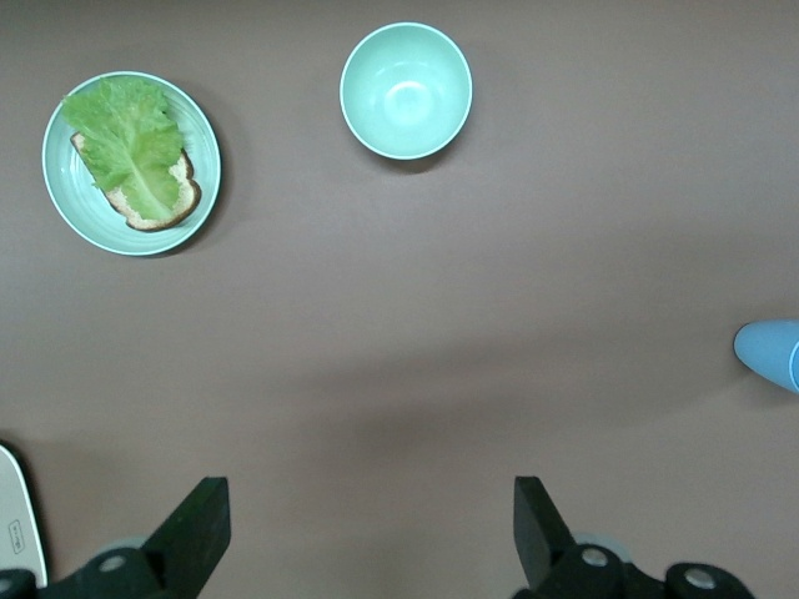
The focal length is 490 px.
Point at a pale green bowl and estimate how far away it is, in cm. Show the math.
Location: (406, 77)
Opposite edges: (340, 91), (471, 91)
Span in pixels = 471 - 340 = 131 px
Physical span ≈ 13.4 cm
Distance = focal length × physical span / span in pixels = 490 × 13.4 / 131 = 50.1 cm
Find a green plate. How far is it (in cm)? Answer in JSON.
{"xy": [79, 200], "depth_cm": 54.4}
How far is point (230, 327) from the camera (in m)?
0.569
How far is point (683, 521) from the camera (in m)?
0.585
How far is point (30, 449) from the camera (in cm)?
59.2
